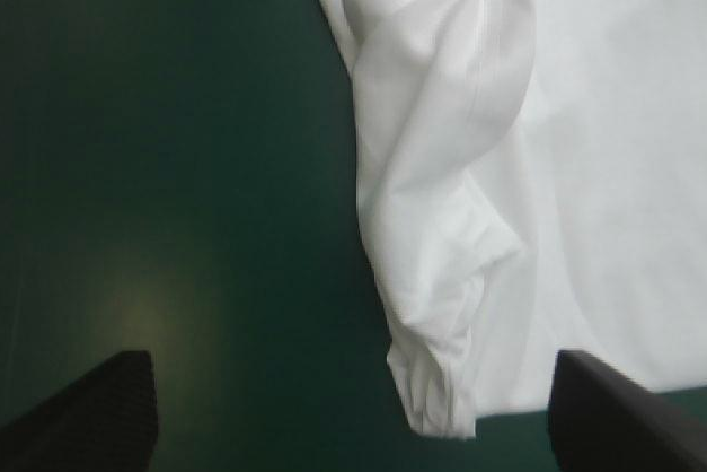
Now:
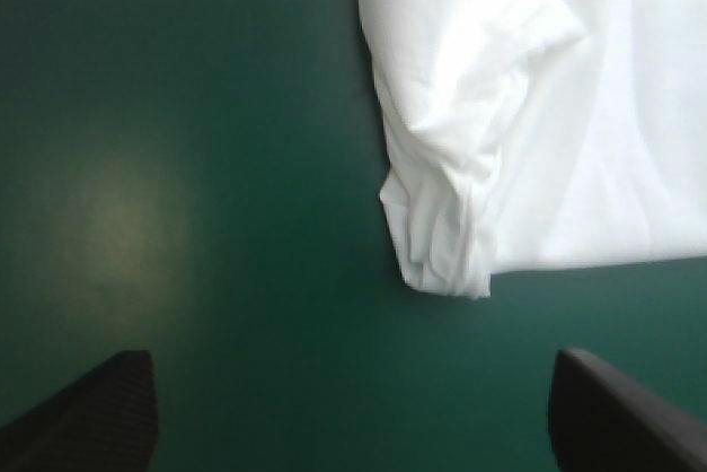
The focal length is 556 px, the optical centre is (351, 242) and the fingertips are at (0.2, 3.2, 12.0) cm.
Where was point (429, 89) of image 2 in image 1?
[413, 295]
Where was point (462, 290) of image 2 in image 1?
[453, 435]
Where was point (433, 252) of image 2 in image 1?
[428, 407]
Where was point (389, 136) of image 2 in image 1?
[389, 320]
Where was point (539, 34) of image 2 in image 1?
[487, 252]
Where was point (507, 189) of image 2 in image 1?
[478, 359]
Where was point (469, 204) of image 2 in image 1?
[450, 374]
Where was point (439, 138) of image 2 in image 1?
[423, 329]
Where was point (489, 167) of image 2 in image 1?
[462, 346]
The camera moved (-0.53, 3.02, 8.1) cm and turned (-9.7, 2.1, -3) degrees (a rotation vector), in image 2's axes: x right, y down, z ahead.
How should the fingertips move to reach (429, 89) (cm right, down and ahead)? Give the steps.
Same point in image 1: (413, 295)
Lens distortion: small
Without the rotation = (413, 295) rotated by (9.7, -2.1, 3) degrees = (392, 203)
Shift in y = 203 - 89 = 114 px
Pixels from centre = 203 - 242 = -39 px
Depth = (focal length * move down - pixels from centre * move ahead) / shift = (556 * 3.02 - (-39) * 8.1) / 114 = (1679.12 - (-315.9)) / 114 = 1995.02 / 114 = 17.5 cm
Right of the camera = (x - centre x) * depth / focal length = (429 - 351) * 17.5 / 556 = 2.5 cm
Down from the camera = (y - centre y) * depth / focal length = (89 - 242) * 17.5 / 556 = -4.8 cm
Offset = (right, down, depth) - fingertips = (2.5, -4.8, 17.5) - (0.2, 3.2, 12.0) = (2.3, -8.0, 5.5) cm
Is that point where the fingertips would close? no
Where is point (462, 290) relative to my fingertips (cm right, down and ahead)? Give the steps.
Same point in image 1: (453, 435)
Lens distortion: small
Without the rotation = (453, 435) rotated by (9.7, -2.1, 3) degrees = (421, 338)
Shift in y = 338 - 290 = 48 px
Pixels from centre = 338 - 242 = 96 px
Depth = (focal length * move down - pixels from centre * move ahead) / shift = (556 * 3.02 - 96 * 8.1) / 48 = (1679.12 - 777.6) / 48 = 901.52 / 48 = 18.8 cm
Right of the camera = (x - centre x) * depth / focal length = (462 - 351) * 18.8 / 556 = 3.8 cm
Down from the camera = (y - centre y) * depth / focal length = (290 - 242) * 18.8 / 556 = 1.6 cm
Offset = (right, down, depth) - fingertips = (3.8, 1.6, 18.8) - (0.2, 3.2, 12.0) = (3.6, -1.6, 6.8) cm
Is that point where the fingertips would close? no
